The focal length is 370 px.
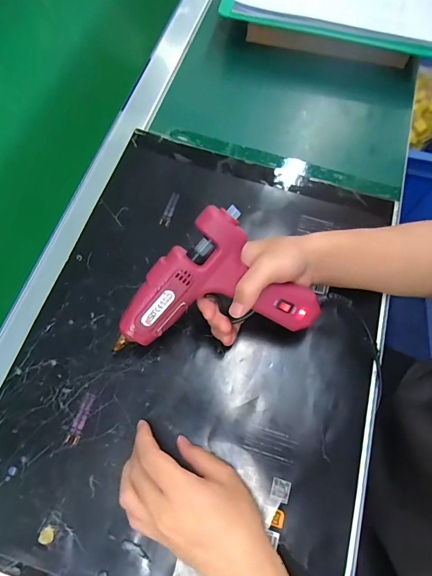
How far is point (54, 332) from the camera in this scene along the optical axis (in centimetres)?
38.7

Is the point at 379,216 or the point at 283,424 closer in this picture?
the point at 283,424

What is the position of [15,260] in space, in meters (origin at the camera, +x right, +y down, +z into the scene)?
(-0.612, -0.083, 1.121)

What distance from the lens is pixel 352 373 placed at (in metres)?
0.382

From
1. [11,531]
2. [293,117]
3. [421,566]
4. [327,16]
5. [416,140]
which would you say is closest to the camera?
[421,566]

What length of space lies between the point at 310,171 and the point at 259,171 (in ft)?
0.218

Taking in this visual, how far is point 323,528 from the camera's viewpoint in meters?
0.331

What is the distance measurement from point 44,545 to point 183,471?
5.71 inches

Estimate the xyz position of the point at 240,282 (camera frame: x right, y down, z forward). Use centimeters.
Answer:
(2.1, -0.5, 31.9)

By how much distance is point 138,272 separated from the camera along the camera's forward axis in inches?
16.63

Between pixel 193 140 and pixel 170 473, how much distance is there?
0.405m

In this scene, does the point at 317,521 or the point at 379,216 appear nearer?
the point at 317,521

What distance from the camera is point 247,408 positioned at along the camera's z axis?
36.6cm

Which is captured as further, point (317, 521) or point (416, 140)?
point (416, 140)

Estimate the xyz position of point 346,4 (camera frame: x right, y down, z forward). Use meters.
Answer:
(0.261, -0.566, 0.733)

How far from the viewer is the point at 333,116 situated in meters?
0.526

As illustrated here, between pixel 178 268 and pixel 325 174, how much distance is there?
273 millimetres

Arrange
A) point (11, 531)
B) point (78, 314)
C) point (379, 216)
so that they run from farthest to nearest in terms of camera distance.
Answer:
1. point (379, 216)
2. point (78, 314)
3. point (11, 531)

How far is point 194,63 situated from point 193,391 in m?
0.462

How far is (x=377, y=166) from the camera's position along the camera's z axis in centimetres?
49.5

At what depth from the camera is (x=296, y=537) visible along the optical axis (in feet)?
1.069

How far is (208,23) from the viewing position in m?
0.535

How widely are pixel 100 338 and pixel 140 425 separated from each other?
0.110 meters
